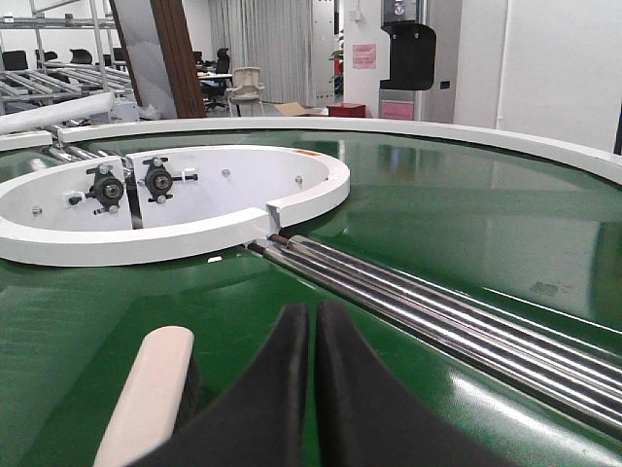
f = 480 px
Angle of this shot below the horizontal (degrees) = 21
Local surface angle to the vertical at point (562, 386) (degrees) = 88
